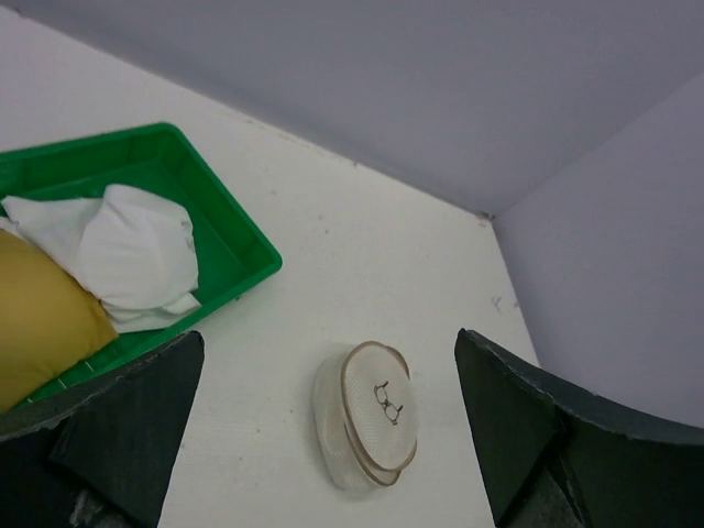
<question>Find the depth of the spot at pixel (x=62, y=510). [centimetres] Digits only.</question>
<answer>7.4</answer>
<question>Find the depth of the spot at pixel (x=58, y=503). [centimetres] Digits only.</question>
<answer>7.3</answer>
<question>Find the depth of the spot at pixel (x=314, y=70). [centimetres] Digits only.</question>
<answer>73.6</answer>
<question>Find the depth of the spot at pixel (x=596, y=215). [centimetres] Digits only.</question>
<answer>95.5</answer>
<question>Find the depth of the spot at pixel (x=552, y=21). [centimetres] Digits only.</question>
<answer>70.7</answer>
